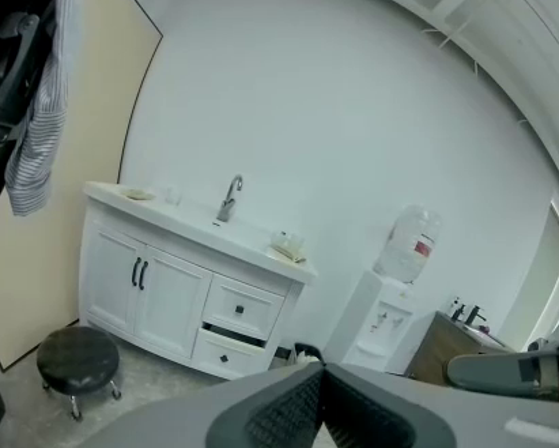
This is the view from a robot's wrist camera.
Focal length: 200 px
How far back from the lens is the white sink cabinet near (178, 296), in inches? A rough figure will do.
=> 30 in
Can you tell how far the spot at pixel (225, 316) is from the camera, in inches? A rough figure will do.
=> 30 in
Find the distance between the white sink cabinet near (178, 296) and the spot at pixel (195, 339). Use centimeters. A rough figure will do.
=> 20 cm
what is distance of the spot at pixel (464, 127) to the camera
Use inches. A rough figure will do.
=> 44 in
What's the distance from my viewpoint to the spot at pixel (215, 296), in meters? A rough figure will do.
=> 0.76 m
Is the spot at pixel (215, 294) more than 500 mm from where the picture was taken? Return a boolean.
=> True
